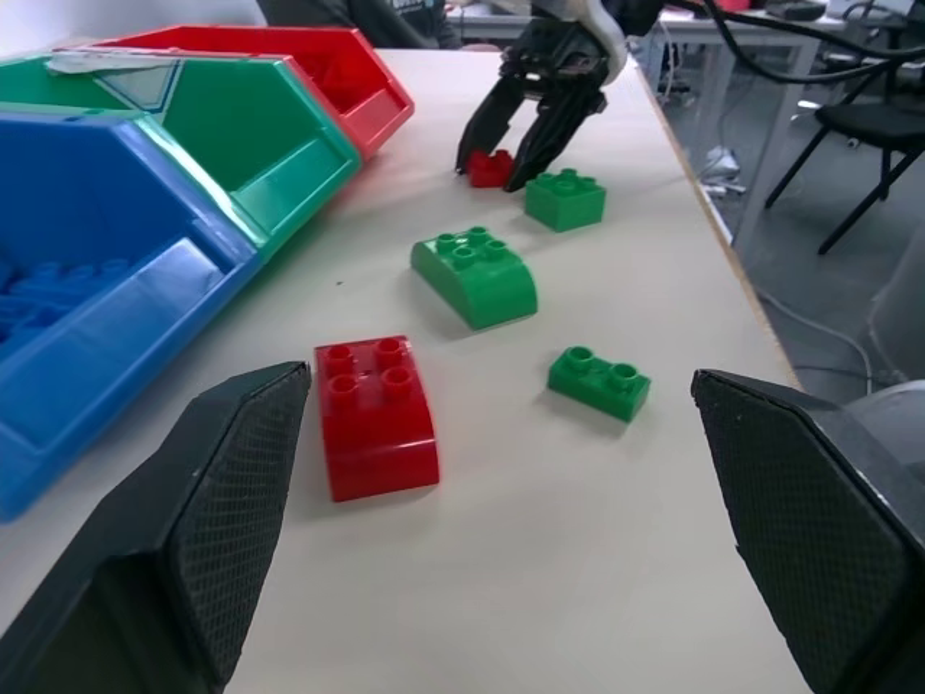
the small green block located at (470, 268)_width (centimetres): 3.4
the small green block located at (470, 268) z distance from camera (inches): 9.6
